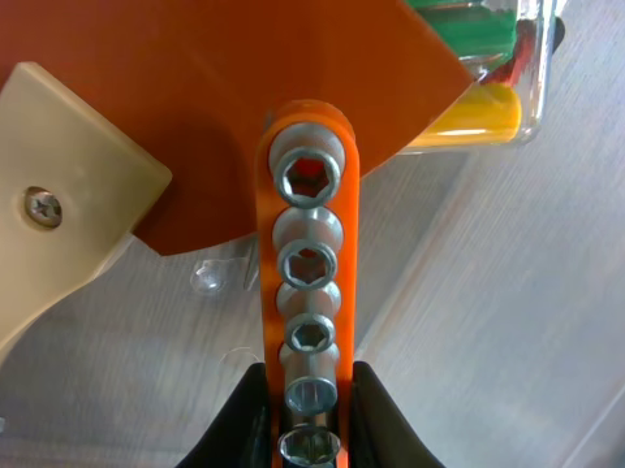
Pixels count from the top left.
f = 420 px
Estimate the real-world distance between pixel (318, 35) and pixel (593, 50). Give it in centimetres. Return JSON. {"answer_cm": 15.1}
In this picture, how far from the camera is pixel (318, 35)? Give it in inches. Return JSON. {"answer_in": 3.1}
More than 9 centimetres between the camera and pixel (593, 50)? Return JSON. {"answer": true}
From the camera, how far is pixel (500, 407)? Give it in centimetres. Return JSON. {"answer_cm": 24.2}
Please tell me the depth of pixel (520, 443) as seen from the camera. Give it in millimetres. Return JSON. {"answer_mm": 264}
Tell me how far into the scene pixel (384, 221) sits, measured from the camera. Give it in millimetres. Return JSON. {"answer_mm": 168}
